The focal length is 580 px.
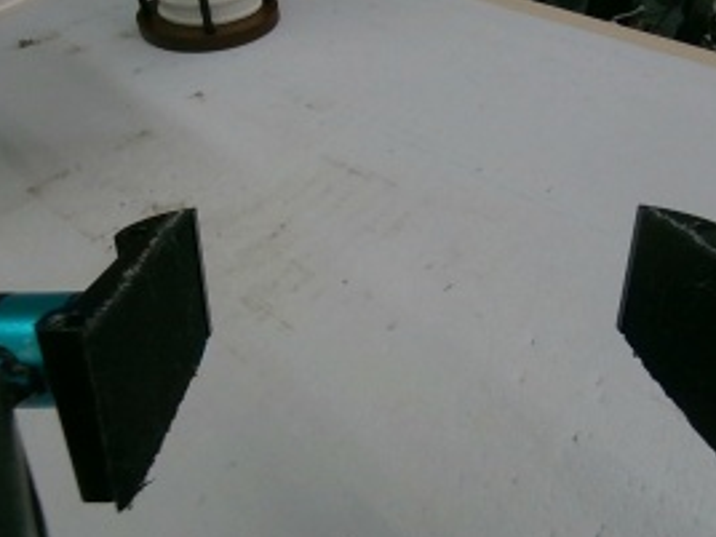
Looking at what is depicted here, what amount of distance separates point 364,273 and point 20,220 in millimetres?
176

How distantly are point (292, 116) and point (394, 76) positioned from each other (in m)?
0.079

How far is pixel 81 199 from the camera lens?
11.86 inches

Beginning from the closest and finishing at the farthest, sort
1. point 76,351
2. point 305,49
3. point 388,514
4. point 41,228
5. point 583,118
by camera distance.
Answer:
point 76,351, point 388,514, point 41,228, point 583,118, point 305,49

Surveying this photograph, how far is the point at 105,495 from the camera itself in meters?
0.075

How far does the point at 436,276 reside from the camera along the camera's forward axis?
0.832 feet

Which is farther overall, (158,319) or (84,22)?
(84,22)

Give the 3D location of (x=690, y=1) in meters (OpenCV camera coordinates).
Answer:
(0.857, -0.688, 1.474)

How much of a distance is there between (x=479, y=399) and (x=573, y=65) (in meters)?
0.277

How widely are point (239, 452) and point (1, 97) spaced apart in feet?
1.035

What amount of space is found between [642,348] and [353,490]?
0.115 meters

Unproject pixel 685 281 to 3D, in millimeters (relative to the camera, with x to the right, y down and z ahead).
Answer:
(52, 2, 90)

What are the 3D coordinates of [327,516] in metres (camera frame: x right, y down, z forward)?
(-0.010, 0.078, 0.182)

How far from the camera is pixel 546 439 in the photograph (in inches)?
7.78

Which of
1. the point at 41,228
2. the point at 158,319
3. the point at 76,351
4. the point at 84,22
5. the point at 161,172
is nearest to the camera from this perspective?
the point at 76,351

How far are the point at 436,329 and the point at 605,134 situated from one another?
17.6 cm

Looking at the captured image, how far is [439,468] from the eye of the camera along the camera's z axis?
0.192 m

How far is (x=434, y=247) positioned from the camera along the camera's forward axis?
0.267m

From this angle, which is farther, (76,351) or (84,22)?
(84,22)

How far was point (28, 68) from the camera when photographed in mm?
409

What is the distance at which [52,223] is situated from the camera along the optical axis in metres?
0.288

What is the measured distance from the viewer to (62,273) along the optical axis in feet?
0.862
